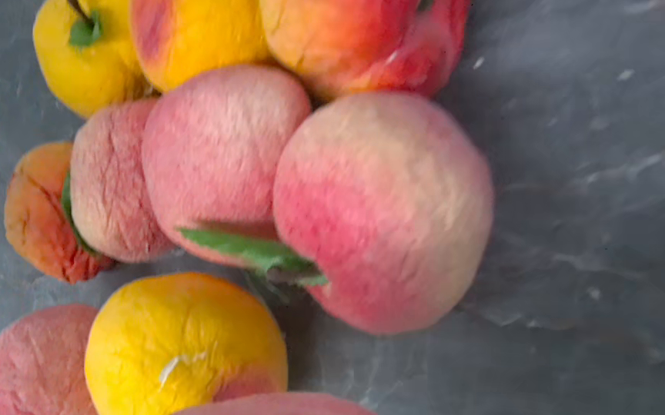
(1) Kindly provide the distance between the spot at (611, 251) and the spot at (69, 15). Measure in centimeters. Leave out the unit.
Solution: 24.0
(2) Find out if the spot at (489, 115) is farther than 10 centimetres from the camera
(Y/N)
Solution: Y.
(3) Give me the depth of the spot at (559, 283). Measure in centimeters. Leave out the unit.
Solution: 17.3
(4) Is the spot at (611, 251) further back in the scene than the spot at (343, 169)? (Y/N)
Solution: Y.
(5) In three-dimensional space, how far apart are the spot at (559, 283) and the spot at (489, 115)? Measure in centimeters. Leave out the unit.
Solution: 6.2
